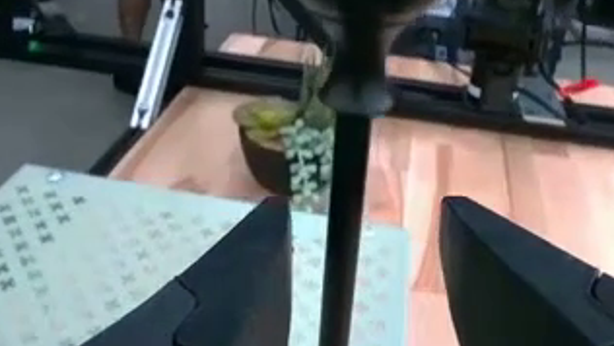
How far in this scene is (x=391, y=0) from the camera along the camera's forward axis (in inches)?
3.02

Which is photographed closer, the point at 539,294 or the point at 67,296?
the point at 539,294

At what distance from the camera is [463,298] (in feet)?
0.311

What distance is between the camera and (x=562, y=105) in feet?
2.386

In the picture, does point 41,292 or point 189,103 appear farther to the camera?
point 189,103

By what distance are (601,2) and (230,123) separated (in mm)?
384

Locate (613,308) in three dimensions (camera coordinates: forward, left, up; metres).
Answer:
(0.069, -0.033, -0.015)

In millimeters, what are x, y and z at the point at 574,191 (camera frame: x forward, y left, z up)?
(619, -263, -18)

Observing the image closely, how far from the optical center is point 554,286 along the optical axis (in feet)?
0.243

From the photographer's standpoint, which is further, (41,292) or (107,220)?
(107,220)

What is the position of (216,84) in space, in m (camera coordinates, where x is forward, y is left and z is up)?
(0.756, 0.108, 0.107)

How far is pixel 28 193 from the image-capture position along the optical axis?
336mm

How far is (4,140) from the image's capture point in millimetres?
2359

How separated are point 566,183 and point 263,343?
61.4 centimetres

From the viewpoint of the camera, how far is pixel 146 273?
0.293 m

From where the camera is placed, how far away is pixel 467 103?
2.371 ft

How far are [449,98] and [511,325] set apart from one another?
691mm

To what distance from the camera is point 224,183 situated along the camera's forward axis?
0.594 metres

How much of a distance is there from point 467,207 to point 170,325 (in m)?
0.053

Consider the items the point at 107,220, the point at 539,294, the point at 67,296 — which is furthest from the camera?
the point at 107,220

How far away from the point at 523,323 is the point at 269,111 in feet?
1.620

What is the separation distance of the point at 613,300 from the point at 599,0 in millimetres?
470

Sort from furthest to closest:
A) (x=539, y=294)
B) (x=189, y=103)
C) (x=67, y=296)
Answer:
1. (x=189, y=103)
2. (x=67, y=296)
3. (x=539, y=294)
